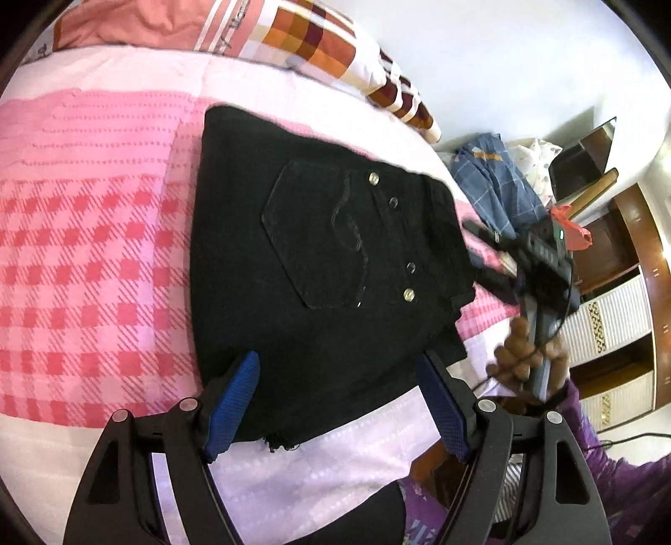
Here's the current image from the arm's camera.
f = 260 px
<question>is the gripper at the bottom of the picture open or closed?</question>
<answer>open</answer>
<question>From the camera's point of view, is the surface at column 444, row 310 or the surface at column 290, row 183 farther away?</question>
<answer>the surface at column 444, row 310</answer>
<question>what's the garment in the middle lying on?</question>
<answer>a bed with a checked sheet</answer>
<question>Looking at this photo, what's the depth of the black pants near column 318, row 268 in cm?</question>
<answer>16.1 centimetres</answer>
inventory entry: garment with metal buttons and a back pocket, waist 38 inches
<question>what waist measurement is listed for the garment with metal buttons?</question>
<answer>the listed waist is 38 inches.</answer>
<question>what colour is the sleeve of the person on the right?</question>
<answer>purple</answer>
